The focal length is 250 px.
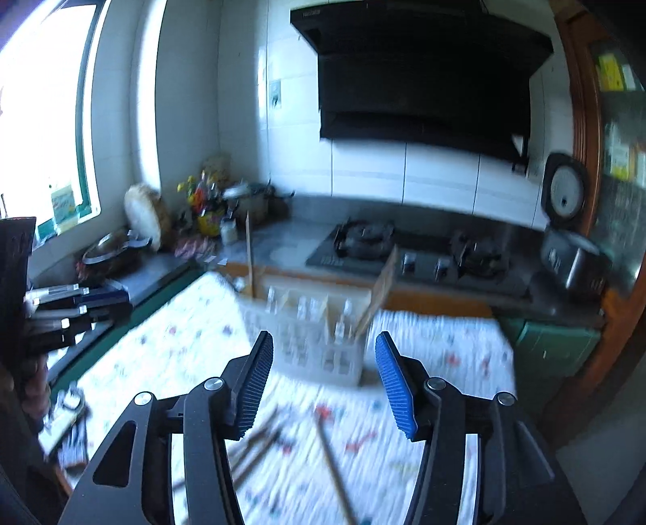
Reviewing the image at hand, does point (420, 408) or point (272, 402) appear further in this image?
point (272, 402)

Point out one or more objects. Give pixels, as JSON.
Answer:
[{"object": "window", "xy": [49, 133]}]

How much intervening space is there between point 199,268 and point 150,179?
1.755 feet

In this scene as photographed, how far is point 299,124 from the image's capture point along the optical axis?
3.288ft

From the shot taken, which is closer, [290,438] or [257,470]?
[257,470]

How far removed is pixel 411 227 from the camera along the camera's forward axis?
1043 millimetres

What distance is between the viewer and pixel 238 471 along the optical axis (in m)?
0.23

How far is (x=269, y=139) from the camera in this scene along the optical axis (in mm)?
1083

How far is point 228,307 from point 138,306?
0.38m

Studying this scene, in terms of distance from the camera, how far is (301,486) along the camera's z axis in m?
0.22

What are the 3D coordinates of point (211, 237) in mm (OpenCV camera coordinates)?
(-471, -159, 981)

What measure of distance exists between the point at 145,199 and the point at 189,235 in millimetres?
257

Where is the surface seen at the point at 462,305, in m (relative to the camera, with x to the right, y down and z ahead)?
(0.347, 0.077, 0.545)

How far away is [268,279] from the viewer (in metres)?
0.38

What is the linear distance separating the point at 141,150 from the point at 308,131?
821 mm

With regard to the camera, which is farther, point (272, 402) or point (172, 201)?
point (172, 201)

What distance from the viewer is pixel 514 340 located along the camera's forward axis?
1.853ft

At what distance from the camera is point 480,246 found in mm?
769
